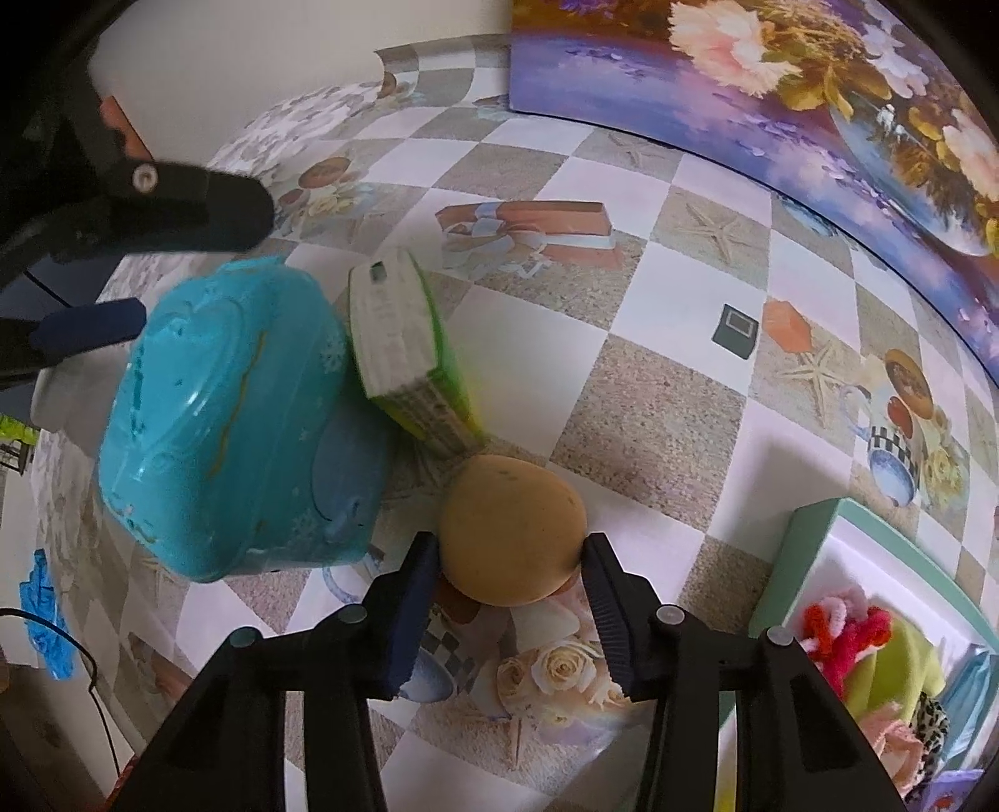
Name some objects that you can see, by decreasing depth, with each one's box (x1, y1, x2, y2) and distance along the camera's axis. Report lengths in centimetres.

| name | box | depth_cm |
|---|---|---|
| green white small box | [348, 249, 484, 456] | 8.9 |
| turquoise plastic container | [99, 258, 397, 582] | 6.4 |

